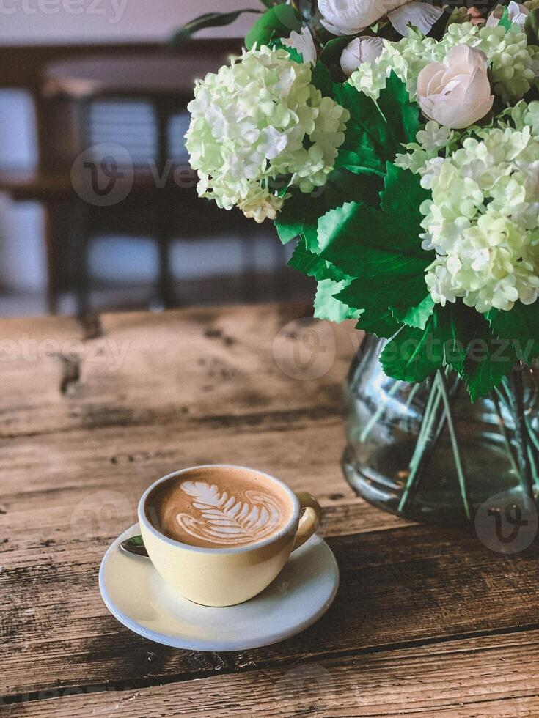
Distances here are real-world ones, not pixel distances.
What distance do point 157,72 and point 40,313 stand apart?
4.02ft

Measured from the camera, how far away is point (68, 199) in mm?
3131

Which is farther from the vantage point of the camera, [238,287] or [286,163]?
[238,287]

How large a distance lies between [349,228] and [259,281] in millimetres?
3181

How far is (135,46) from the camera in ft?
11.2

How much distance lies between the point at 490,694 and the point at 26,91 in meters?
3.44

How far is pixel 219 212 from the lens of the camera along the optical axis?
3.07 m

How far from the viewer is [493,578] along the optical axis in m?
0.64

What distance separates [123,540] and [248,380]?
0.42 m

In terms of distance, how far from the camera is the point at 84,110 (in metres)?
2.80

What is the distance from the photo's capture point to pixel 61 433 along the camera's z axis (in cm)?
88

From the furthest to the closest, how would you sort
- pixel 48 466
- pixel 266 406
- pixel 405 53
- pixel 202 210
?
pixel 202 210, pixel 266 406, pixel 48 466, pixel 405 53

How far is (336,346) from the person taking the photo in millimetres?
1138

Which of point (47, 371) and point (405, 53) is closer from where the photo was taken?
point (405, 53)

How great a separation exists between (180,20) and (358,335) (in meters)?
2.74

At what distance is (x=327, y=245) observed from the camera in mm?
538

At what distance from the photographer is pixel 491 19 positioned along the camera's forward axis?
57 cm

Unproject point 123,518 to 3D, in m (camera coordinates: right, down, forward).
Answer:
(-0.14, 0.15, 0.71)

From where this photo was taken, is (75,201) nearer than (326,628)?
No

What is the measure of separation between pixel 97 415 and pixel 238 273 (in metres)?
2.84

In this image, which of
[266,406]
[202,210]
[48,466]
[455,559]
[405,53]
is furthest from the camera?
[202,210]

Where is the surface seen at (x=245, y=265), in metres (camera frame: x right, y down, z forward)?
(-0.12, -0.47, 3.69)

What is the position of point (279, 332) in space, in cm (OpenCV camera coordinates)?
(2, -4, 118)
